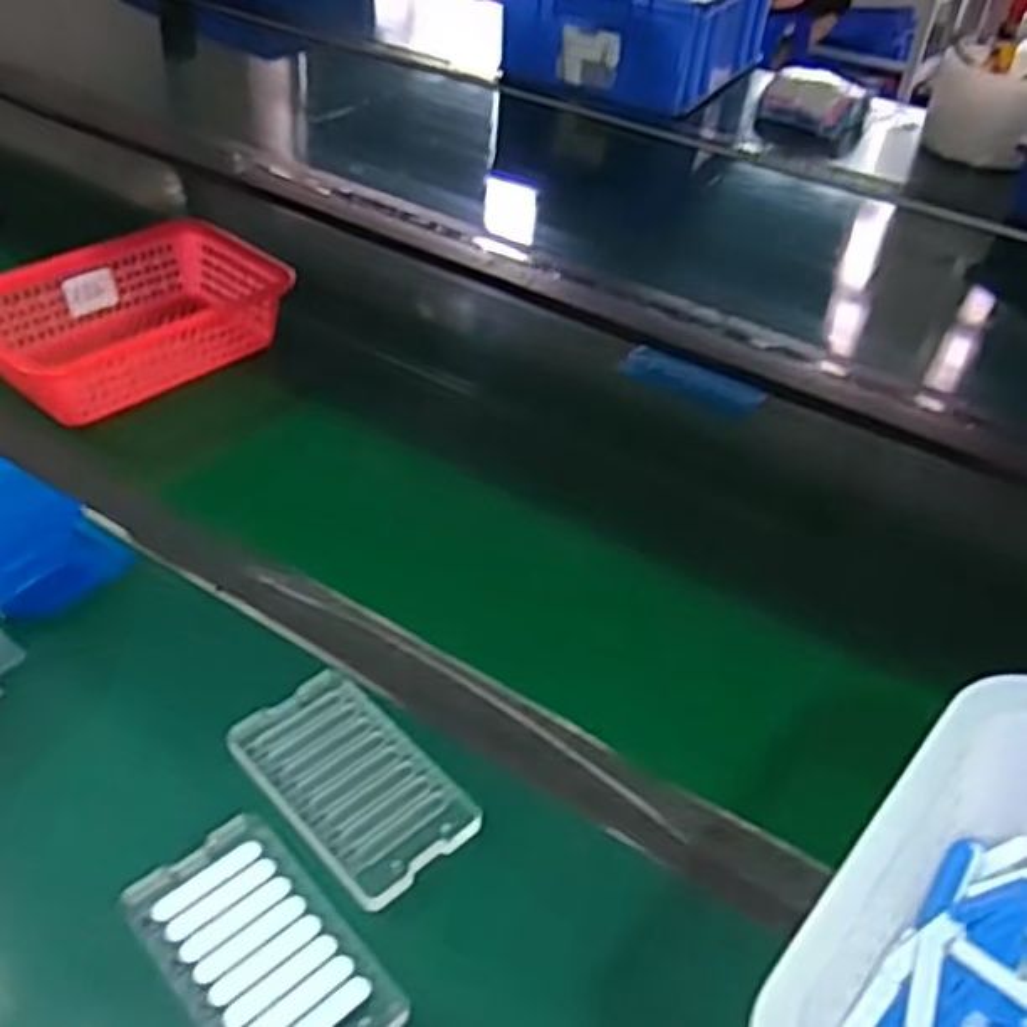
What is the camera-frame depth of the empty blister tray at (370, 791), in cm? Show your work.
Edges: (260, 709), (410, 887)
Physical span across the view ~ 11.6 cm
Span in pixels = sqrt((410 - 260)**2 + (887 - 709)**2) = 233 px
Focal length ~ 980 px
Depth = focal length * physical span / span in pixels = 980 * 11.6 / 233 = 48.8 cm
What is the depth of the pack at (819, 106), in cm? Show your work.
Edges: (759, 96), (864, 126)
Physical span across the view ~ 15.4 cm
Span in pixels = sqrt((864 - 759)**2 + (126 - 96)**2) = 109 px
Depth = focal length * physical span / span in pixels = 980 * 15.4 / 109 = 138.5 cm
